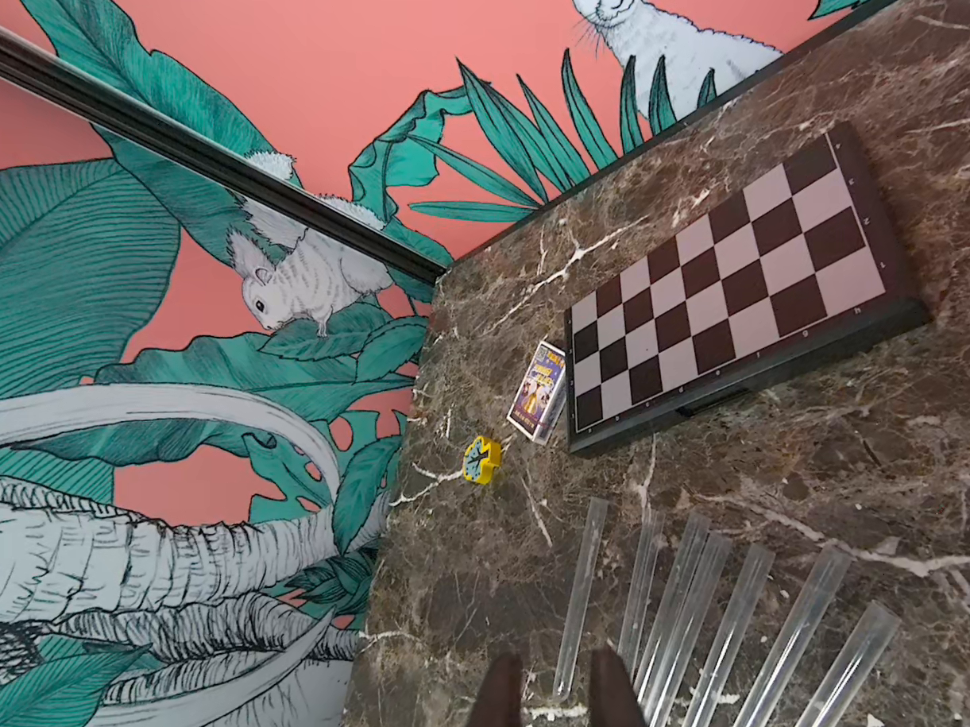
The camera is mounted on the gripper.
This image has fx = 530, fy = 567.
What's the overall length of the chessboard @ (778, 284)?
It comes to about 27.0 cm.

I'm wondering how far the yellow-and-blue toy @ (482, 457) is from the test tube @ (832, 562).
Roughly 37.9 cm in a straight line.

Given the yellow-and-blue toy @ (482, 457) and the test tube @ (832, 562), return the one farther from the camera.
The farther one is the yellow-and-blue toy.

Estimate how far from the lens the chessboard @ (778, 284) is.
36.3 cm.

